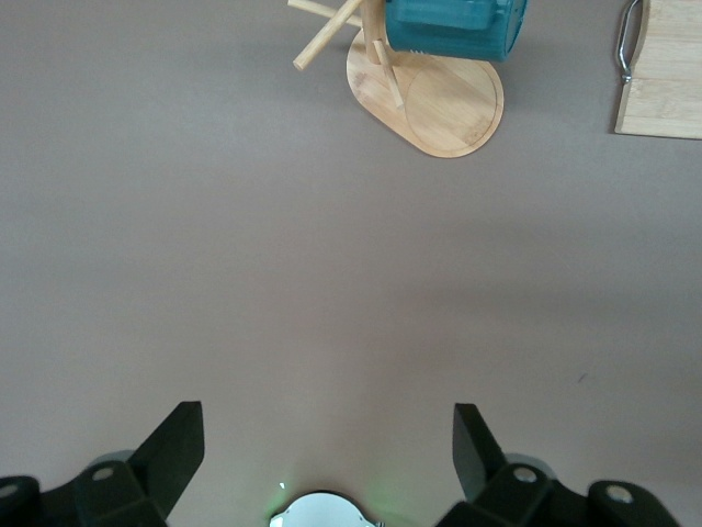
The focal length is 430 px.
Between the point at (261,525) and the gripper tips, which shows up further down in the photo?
the point at (261,525)
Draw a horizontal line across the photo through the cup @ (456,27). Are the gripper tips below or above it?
below
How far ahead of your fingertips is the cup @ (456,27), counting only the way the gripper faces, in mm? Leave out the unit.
170
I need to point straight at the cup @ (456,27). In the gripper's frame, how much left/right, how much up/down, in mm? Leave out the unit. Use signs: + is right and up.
(86, 227)
